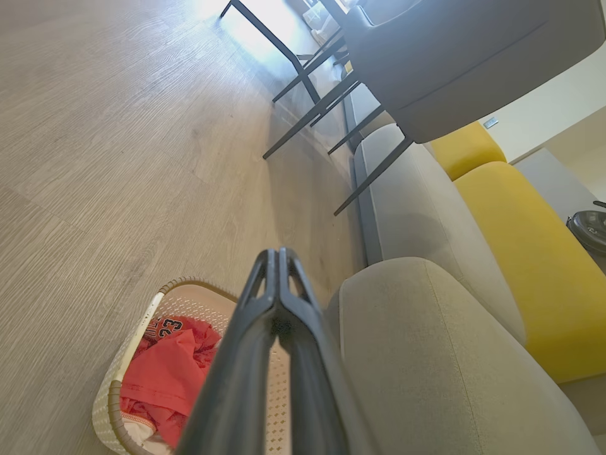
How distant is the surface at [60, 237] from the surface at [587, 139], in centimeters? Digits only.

295.1

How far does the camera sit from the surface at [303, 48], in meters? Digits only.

2.484

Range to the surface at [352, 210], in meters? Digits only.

1.450

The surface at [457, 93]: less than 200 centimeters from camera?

Yes.

